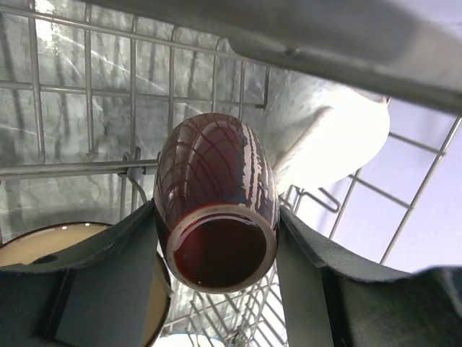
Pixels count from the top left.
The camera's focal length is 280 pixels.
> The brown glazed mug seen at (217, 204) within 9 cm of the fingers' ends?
yes
